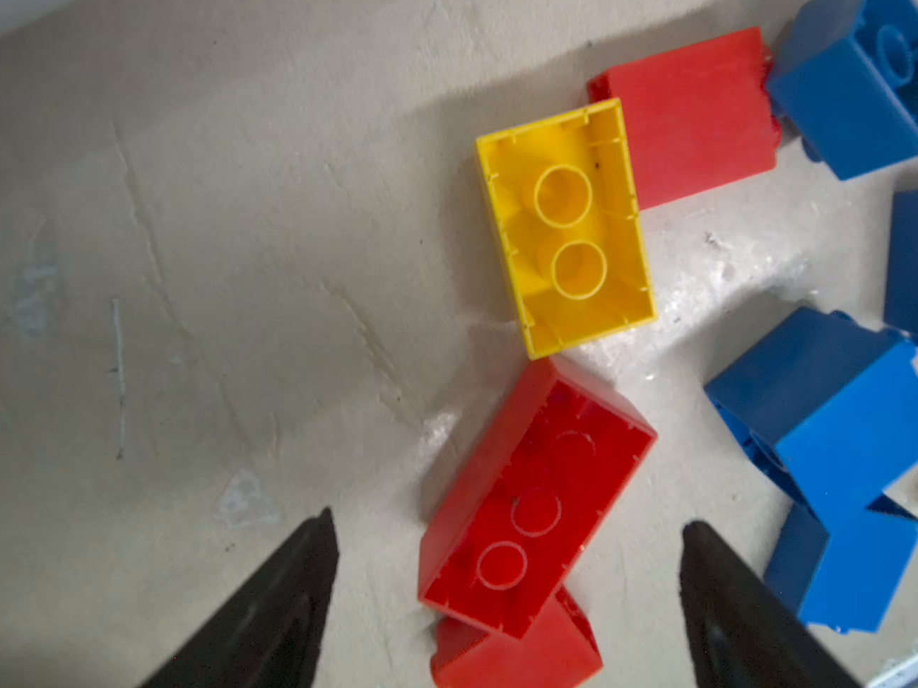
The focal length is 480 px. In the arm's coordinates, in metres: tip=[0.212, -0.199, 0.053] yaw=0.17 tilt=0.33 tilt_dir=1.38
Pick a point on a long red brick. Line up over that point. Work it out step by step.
Long red brick: pixel (534, 499)
Going straight down, the gripper lands at: (492, 479)
Error right in the picture ~ 0.010 m
Error up in the picture ~ -0.006 m
Picture right, in the arm's axes = (cos(yaw), sin(yaw)) = (cos(0.17), sin(0.17)) = (0.986, 0.169)
Picture up, in the arm's axes = (-sin(yaw), cos(yaw)) = (-0.169, 0.986)
Move = error right * picture right + error up * picture up = 0.010 * (0.986, 0.169) + (-0.006) * (-0.169, 0.986) = (0.011, -0.004) m
Target = tip + move = (0.212, -0.199) + (0.011, -0.004) = (0.223, -0.203) m
Distance to move = sqrt(0.011**2 + (-0.004)**2) = 0.012 m
Lined up already (within 0.02 m)? 0.012 < 0.02, so yes
